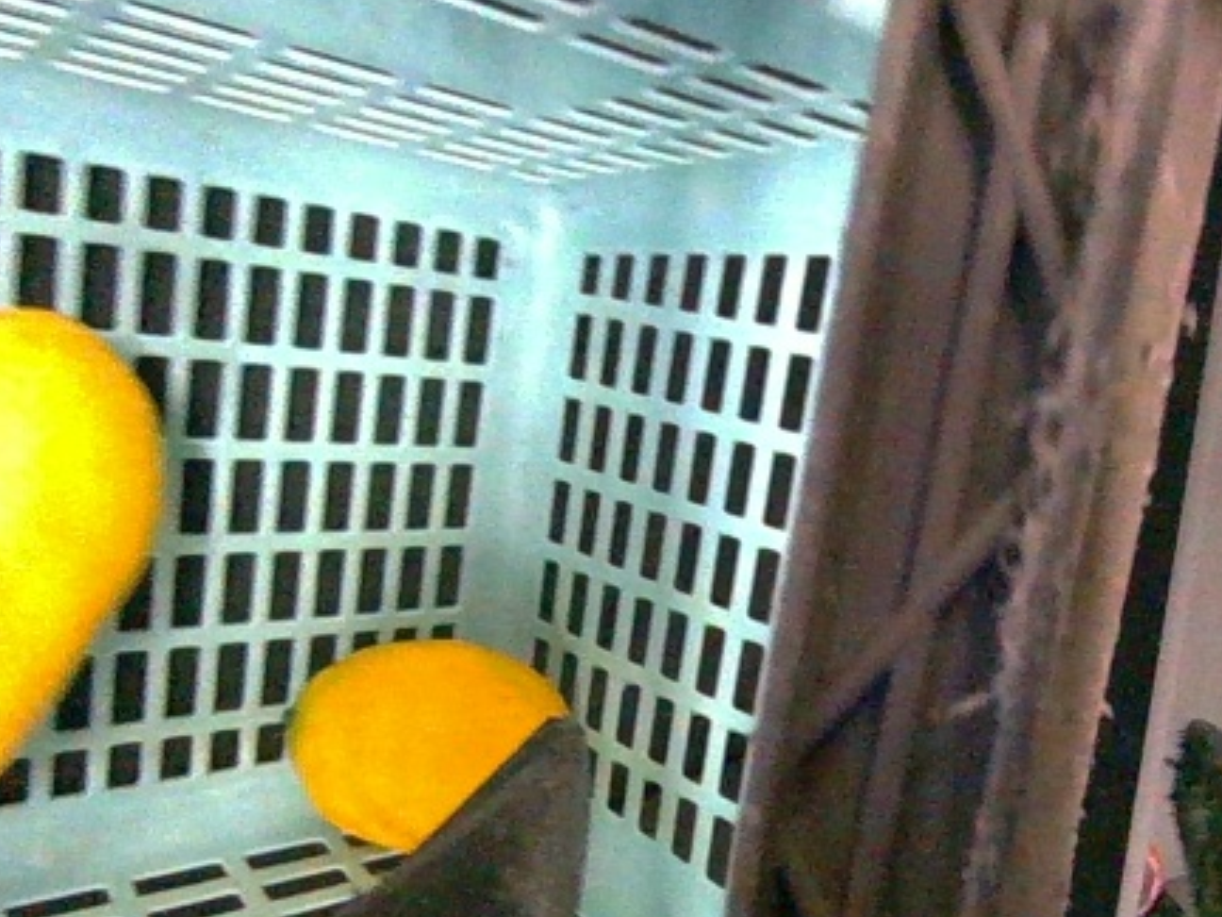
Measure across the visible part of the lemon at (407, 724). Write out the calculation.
Actual size ≈ 6.4 cm
Edge pixels: (317, 805), (488, 652)
Apparent size = sqrt((488 - 317)^2 + (805 - 652)^2) = 229 px
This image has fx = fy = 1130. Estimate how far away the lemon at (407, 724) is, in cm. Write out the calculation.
Distance from the camera = focal length * actual size / apparent size = 1130 * 6.4 / 229 = 31.6 cm
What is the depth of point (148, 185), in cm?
28.2
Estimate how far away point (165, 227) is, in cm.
28.7
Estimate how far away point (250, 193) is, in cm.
29.9
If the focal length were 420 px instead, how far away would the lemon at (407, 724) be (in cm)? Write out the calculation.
Distance from the camera = focal length * actual size / apparent size = 420 * 6.4 / 229 = 11.7 cm
